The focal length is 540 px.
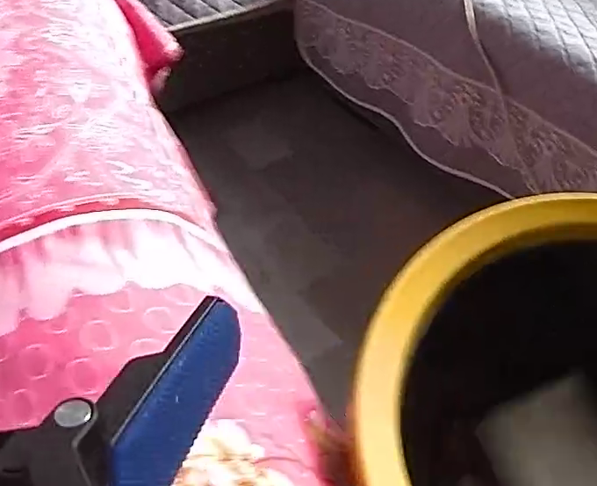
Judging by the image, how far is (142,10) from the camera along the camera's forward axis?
1.908 feet

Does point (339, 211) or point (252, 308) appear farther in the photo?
point (339, 211)

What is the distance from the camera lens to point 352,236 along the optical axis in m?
0.983

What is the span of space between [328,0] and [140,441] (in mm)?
983

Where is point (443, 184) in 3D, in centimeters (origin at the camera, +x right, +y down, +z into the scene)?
(28.9, -11.6, 104.4)

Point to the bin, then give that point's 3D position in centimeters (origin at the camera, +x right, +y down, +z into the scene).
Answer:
(387,350), at (3.6, 4.6, 22.6)

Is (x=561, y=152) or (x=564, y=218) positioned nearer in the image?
(x=564, y=218)

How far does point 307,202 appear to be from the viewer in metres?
1.047

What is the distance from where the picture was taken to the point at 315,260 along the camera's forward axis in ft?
3.132

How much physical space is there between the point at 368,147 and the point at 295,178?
0.180 metres

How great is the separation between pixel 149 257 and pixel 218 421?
8.5 cm

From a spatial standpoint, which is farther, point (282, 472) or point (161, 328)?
point (161, 328)

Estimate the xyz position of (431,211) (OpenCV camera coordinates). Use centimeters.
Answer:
(25.4, -6.0, 100.9)

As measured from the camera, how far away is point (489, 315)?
292mm

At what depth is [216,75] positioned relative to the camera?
1.128m

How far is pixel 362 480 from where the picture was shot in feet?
0.618

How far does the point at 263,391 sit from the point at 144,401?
0.440 ft

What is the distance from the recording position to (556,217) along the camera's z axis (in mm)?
274
